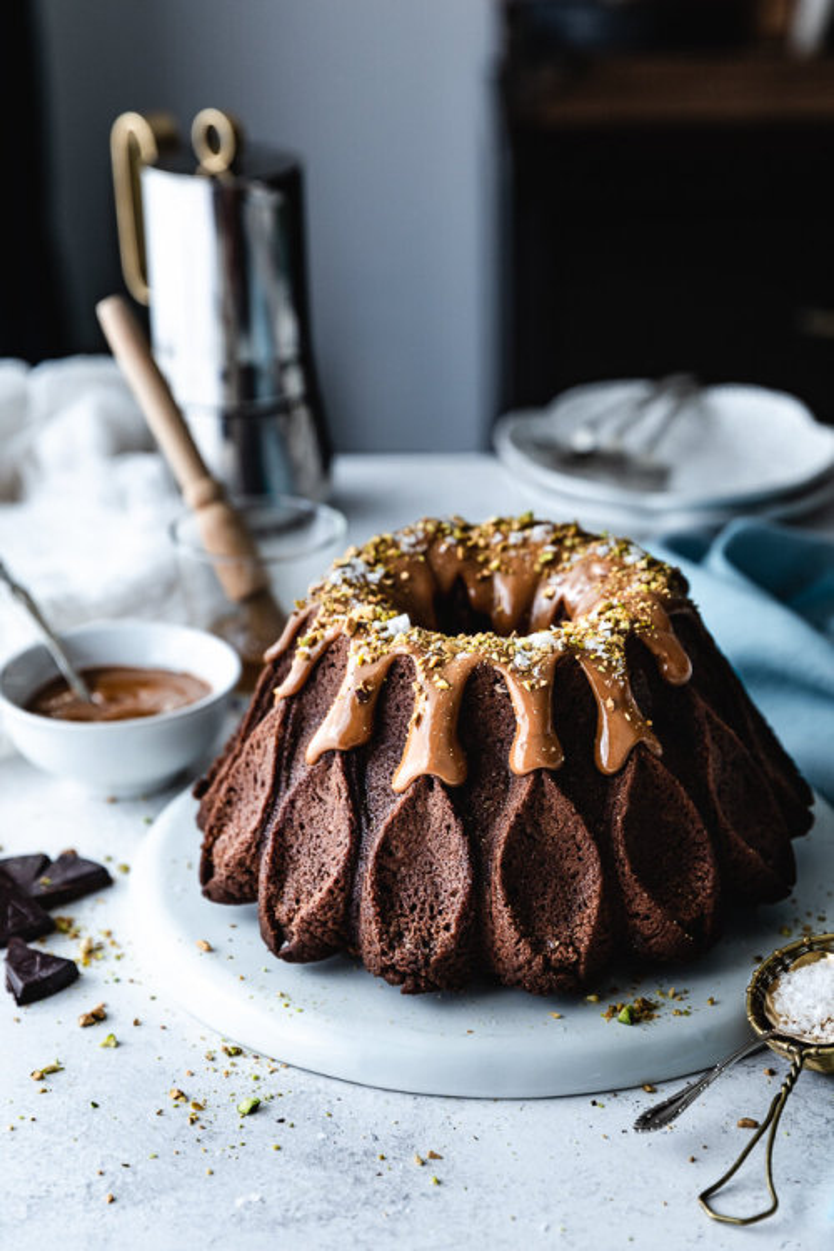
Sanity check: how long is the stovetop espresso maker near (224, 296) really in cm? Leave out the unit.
20.5
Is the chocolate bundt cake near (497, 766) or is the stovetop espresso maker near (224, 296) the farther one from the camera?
stovetop espresso maker
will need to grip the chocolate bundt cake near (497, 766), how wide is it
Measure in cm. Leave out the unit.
22.1
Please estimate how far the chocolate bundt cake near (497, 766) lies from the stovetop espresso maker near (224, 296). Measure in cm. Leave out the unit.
43.3
